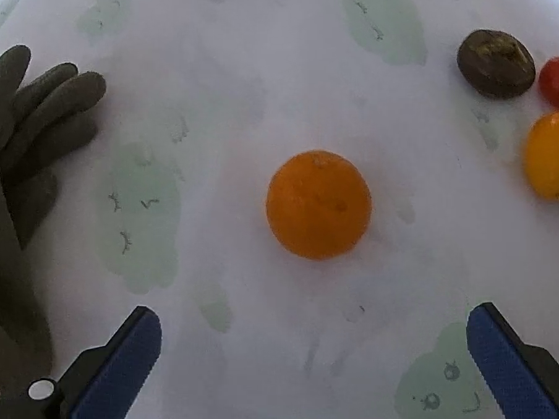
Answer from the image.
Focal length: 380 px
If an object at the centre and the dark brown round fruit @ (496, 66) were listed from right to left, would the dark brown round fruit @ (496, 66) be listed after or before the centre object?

before

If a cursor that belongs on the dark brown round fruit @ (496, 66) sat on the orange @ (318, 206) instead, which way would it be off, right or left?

left

